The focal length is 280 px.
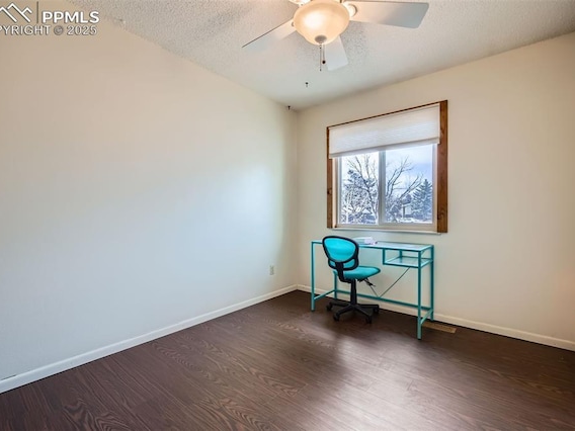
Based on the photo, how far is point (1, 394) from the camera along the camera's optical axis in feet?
6.06

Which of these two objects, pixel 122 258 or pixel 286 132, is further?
pixel 286 132

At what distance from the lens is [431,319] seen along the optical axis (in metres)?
2.90

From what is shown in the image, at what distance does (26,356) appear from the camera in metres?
1.96

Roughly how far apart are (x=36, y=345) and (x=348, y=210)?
320 cm

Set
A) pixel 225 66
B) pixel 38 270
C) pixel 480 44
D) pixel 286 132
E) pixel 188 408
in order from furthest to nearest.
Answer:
pixel 286 132, pixel 225 66, pixel 480 44, pixel 38 270, pixel 188 408

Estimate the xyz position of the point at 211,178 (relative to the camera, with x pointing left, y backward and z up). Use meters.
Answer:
(0.81, -3.04, 0.40)

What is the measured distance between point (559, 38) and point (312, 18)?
227 centimetres

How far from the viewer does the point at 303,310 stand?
328cm

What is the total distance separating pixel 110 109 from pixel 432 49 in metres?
2.80

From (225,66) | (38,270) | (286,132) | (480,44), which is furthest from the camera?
(286,132)

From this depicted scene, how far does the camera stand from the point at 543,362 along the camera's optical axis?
205cm

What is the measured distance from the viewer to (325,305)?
136 inches

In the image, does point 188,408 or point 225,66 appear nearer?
point 188,408

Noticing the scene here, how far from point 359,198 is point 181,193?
2124 mm

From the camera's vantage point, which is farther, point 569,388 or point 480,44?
point 480,44

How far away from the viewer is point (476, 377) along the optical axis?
1.89 m

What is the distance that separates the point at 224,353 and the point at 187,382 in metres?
0.41

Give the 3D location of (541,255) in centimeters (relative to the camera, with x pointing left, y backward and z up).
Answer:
(-219, -234, -34)

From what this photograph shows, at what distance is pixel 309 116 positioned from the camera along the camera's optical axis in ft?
13.0

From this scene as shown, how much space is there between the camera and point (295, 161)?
4088mm

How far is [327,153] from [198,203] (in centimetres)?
181

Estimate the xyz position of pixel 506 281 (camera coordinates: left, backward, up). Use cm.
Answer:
(-202, -251, -61)
